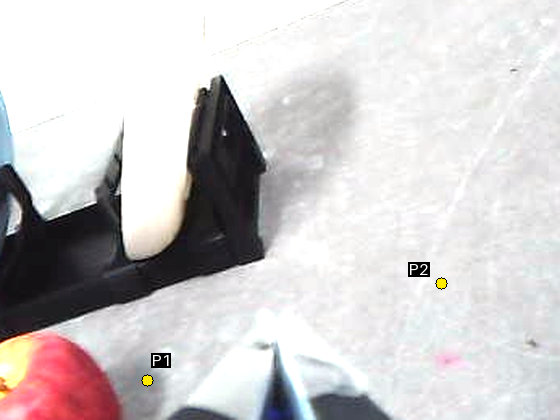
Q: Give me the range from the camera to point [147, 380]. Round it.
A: 40cm
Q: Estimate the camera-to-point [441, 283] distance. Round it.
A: 37cm
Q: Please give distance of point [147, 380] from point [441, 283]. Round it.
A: 17cm
